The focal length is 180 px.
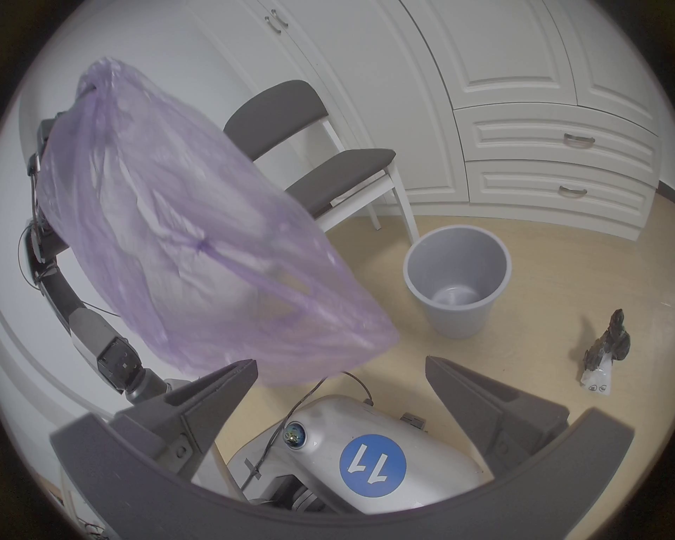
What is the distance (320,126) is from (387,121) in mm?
316

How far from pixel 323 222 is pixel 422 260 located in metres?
0.273

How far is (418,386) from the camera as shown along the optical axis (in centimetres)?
41.6

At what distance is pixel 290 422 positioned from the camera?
26.6 centimetres

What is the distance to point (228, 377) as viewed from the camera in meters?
0.065

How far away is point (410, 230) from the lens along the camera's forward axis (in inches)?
21.45

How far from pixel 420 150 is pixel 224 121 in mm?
1055

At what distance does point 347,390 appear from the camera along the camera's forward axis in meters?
0.504

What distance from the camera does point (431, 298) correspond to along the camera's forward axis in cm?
54.0

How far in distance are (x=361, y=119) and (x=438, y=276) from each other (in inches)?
25.31

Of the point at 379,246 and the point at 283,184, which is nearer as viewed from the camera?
the point at 379,246

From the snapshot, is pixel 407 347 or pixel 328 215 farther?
pixel 407 347

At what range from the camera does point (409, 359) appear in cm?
47.8

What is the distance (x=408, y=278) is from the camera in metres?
0.377

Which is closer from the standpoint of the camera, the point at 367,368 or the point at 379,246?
the point at 367,368

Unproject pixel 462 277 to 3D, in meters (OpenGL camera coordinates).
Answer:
(0.374, -0.021, -0.483)

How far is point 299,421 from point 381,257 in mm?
684

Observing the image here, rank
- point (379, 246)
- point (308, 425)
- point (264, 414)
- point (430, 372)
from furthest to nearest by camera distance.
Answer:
1. point (379, 246)
2. point (264, 414)
3. point (308, 425)
4. point (430, 372)

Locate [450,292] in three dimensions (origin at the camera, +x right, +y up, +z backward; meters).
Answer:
(0.361, -0.070, -0.523)

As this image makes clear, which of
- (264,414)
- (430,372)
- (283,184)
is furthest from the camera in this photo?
(283,184)

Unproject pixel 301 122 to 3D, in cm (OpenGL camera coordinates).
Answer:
(-13.4, 54.3, -55.1)

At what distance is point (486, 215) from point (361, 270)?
1.942 feet

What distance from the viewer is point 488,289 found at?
394 millimetres
